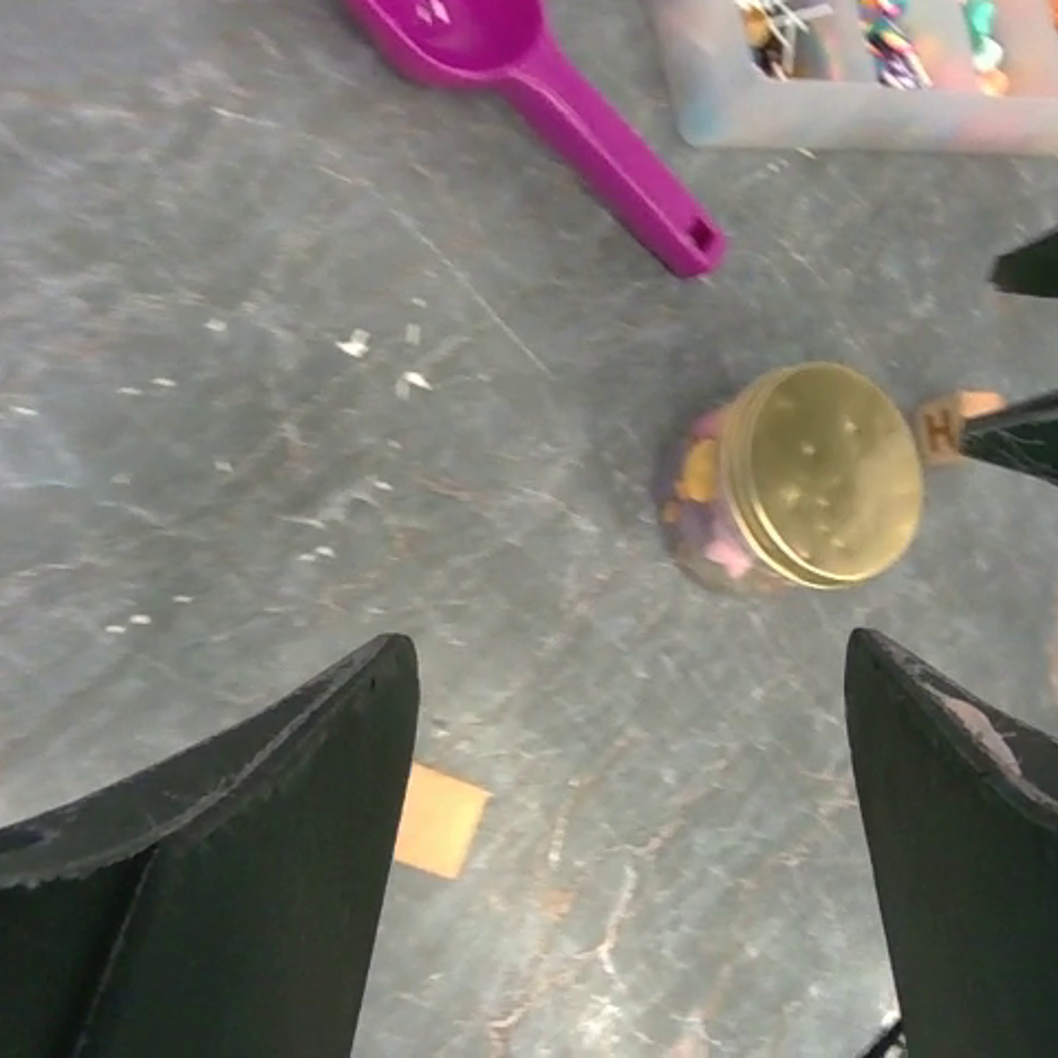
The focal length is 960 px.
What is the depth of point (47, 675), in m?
0.282
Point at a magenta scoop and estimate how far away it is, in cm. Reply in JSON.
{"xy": [523, 67], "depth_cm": 34.7}
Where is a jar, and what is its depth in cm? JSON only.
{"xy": [790, 494], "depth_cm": 34.6}
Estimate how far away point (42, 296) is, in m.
0.297
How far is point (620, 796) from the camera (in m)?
0.367
